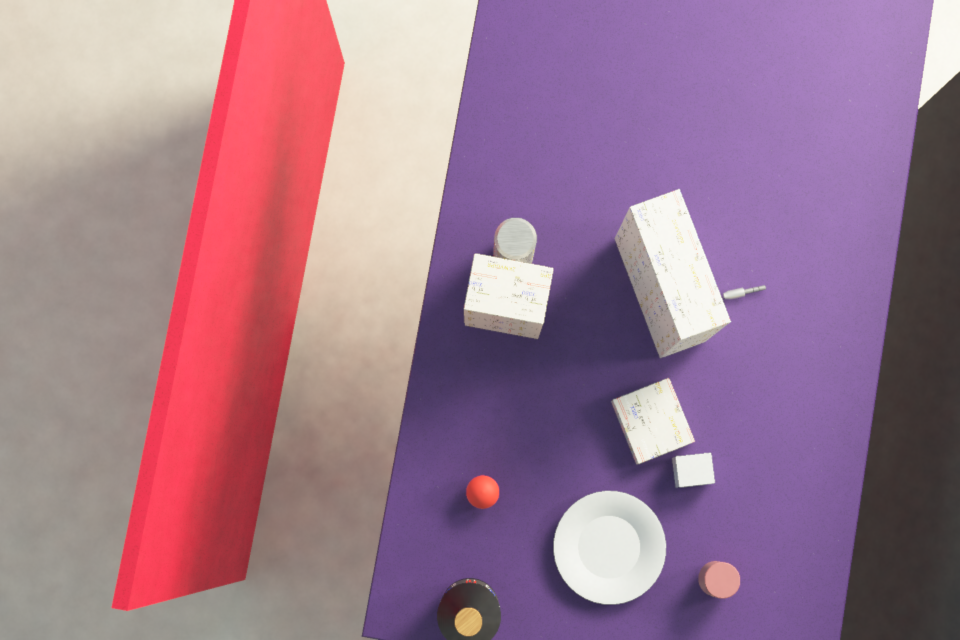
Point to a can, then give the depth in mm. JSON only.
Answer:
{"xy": [515, 241], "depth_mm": 2015}

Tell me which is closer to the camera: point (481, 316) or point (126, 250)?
point (481, 316)

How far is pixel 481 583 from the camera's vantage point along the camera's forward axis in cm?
199.1

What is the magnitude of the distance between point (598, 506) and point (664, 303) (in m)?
0.315

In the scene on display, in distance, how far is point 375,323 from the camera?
3043mm

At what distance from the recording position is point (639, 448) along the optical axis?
6.857ft

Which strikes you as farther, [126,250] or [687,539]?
[126,250]

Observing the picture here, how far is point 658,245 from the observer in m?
1.928

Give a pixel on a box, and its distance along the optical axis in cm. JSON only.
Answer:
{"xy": [507, 296], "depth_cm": 197.6}

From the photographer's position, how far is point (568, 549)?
209.1cm

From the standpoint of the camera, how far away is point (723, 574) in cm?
204.0

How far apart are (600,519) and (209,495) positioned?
0.651 metres

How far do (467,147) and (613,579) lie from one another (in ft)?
1.978

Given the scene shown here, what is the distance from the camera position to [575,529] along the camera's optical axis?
6.876 ft

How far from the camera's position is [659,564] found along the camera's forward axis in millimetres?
2083

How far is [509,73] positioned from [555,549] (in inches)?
25.13

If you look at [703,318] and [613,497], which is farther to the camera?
[613,497]

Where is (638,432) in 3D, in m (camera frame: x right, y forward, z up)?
(0.205, 2.093, -0.146)

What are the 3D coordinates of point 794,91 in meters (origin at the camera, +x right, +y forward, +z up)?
(0.424, 2.177, 0.308)
